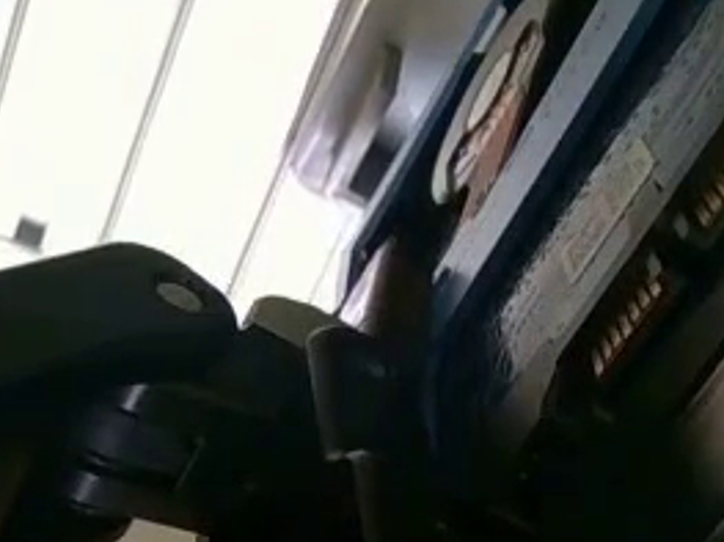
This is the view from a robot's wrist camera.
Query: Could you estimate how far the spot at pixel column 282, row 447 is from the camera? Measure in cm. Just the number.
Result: 11.1
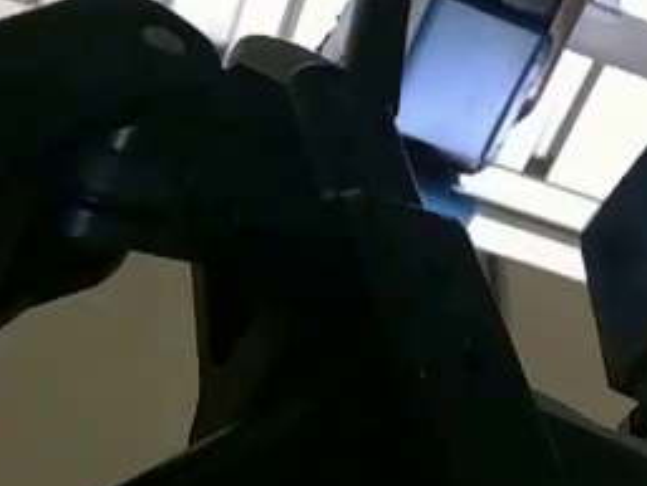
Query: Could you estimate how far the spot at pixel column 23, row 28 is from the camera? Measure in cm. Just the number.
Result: 10.2
